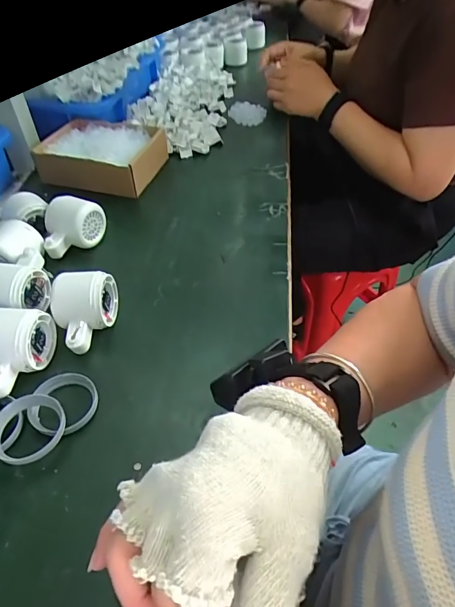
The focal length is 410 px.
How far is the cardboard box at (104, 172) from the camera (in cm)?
65.8
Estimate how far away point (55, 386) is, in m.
0.37
